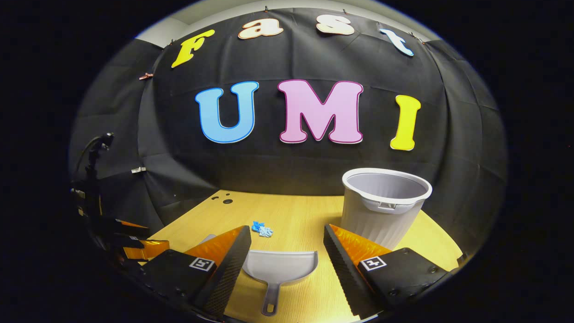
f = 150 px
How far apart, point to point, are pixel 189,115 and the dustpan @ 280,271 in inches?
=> around 34 inches
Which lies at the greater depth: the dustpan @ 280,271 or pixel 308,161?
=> pixel 308,161
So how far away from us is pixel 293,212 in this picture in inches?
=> around 23 inches
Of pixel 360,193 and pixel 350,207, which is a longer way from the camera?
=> pixel 350,207
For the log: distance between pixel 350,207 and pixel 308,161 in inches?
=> around 16 inches
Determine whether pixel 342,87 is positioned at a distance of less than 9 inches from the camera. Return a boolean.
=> false
